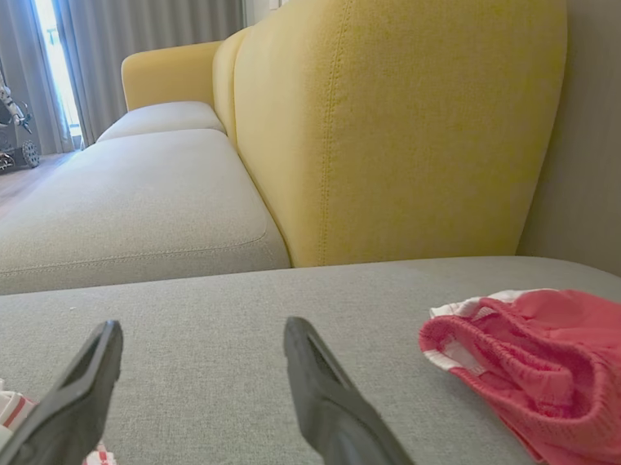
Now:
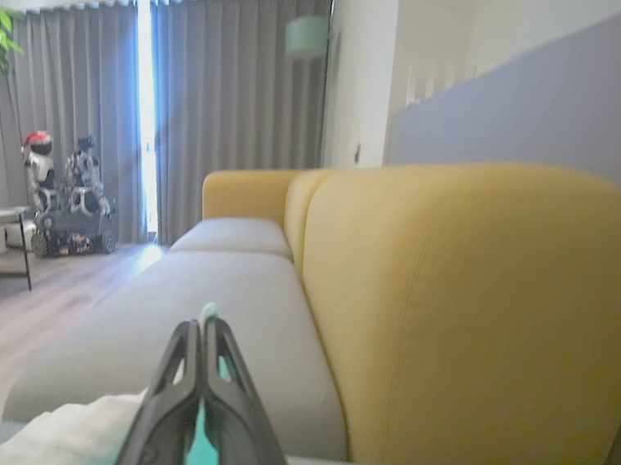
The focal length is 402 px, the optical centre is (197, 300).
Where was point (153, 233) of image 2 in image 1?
[77, 137]
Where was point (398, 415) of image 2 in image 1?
[332, 222]
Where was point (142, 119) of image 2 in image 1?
[38, 3]
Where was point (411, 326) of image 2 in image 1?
[336, 125]
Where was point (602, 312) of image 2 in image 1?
[511, 79]
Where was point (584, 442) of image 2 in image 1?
[500, 217]
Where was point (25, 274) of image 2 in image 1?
out of view
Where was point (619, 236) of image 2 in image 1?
out of view
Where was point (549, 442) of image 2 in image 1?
[469, 222]
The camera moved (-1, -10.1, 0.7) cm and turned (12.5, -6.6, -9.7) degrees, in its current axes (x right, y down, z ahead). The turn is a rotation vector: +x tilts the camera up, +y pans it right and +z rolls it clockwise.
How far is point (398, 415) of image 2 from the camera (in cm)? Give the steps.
In image 1: (332, 222)
Lens distortion: small
Corrected for the turn = (332, 222) rotated by (-12.5, 6.6, 9.7) degrees = (388, 337)
Shift in y = 337 - 415 = -78 px
Pixels from centre = 337 - 300 = 37 px
Depth = (focal length * move down - pixels from centre * move ahead) / shift = (402 * (-10.1) - 37 * 0.7) / (-78) = (-4060.2 - 25.9) / (-78) = -4086.1 / (-78) = 52.4 cm
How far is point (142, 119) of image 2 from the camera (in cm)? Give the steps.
In image 1: (38, 3)
Lens distortion: too large to triangulate
Estimated depth ~ 363.4 cm
